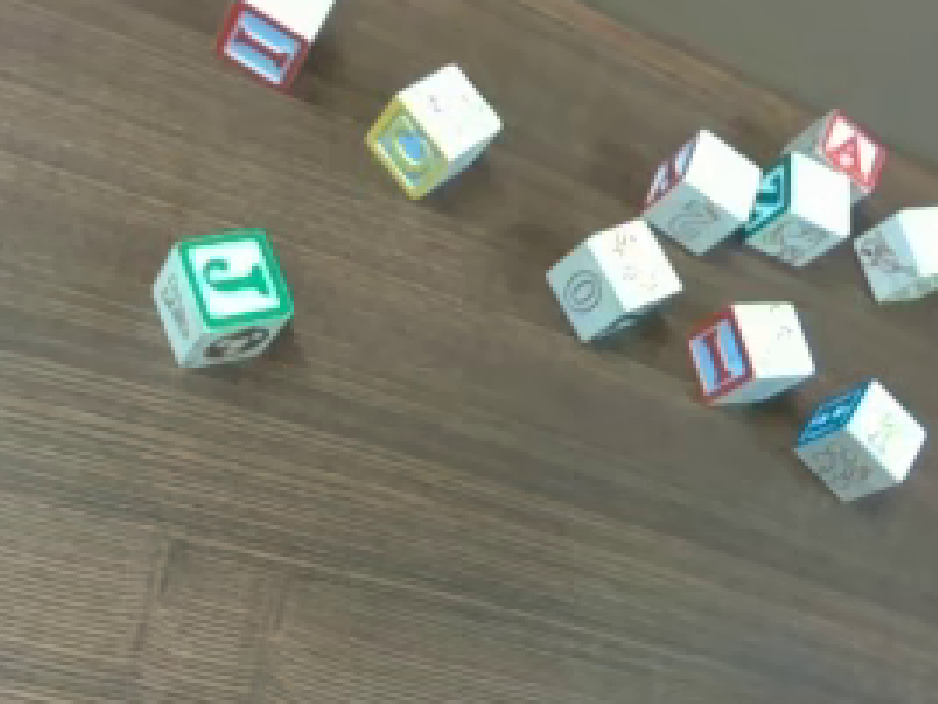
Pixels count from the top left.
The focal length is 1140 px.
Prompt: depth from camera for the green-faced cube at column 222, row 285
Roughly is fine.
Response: 33cm, roughly.

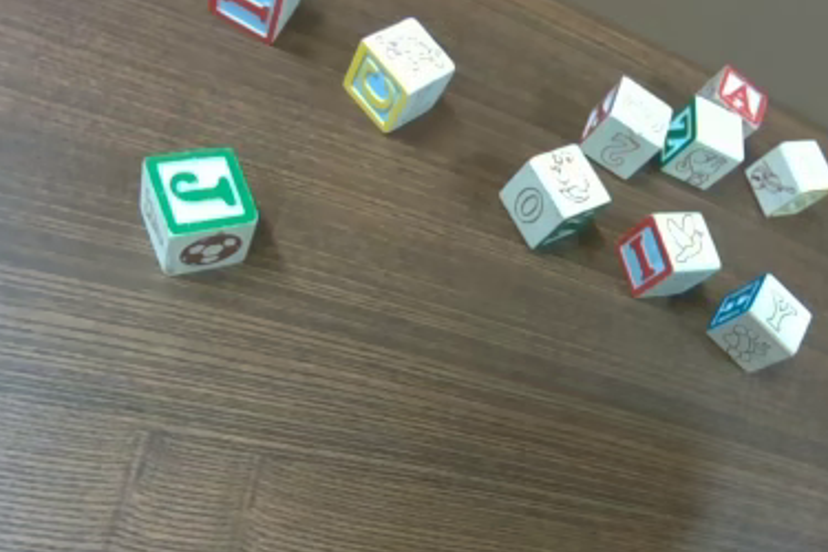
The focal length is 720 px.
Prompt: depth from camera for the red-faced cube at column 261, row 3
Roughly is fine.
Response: 29cm, roughly.

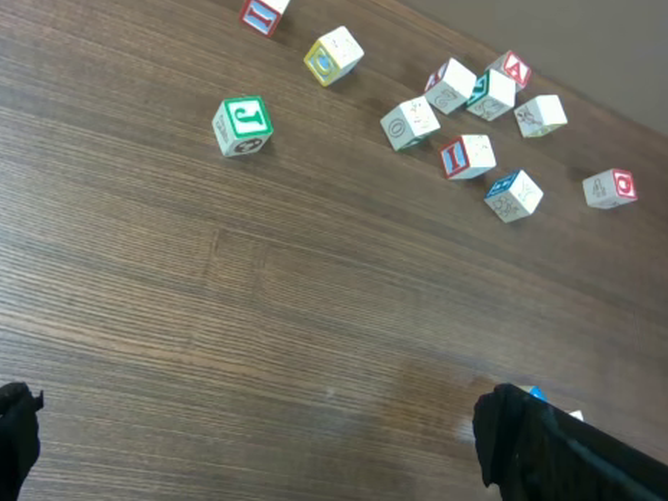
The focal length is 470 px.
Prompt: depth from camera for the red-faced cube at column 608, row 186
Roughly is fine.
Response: 45cm, roughly.

